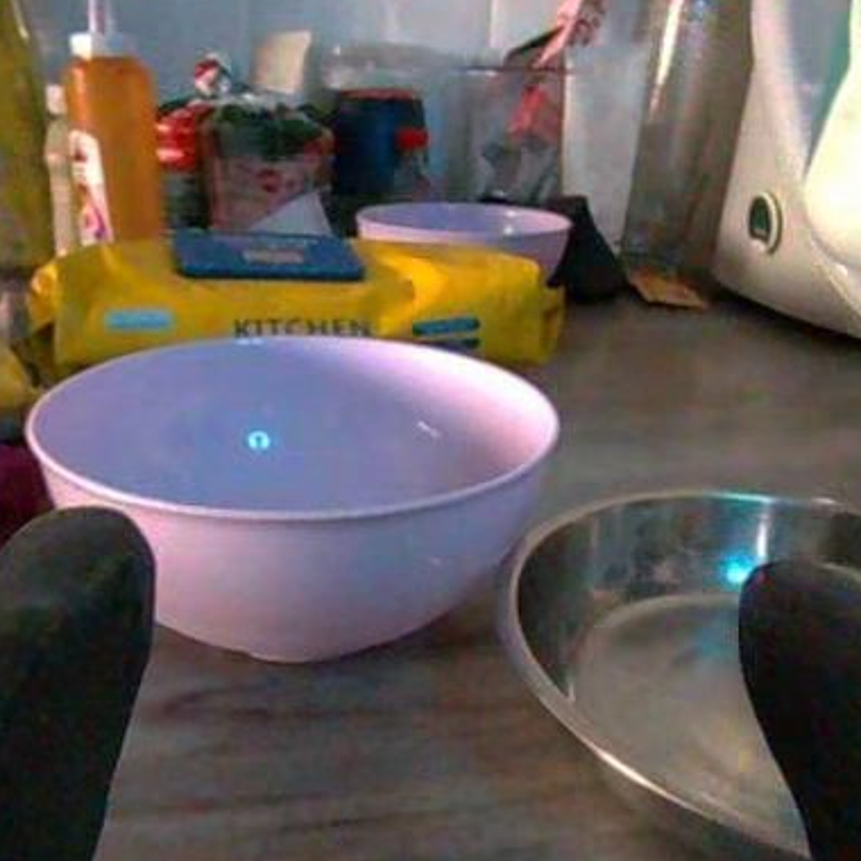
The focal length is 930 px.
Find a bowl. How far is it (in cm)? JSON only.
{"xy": [291, 481], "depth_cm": 29.5}
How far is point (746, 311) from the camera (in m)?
0.634
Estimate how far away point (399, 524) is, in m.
0.201
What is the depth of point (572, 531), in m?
0.267
